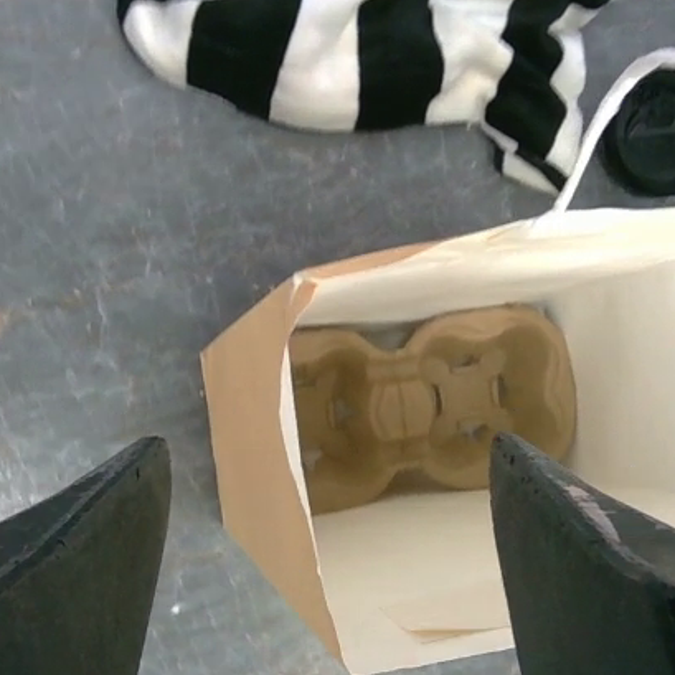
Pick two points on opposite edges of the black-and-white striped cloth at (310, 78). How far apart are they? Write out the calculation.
Actual span: about 29.3 cm
Edges: (162, 78), (583, 78)
Span in the image = 583 - 162 = 421 px
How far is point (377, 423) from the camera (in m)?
0.420
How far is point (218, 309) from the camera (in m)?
0.454
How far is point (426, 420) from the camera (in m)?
0.430
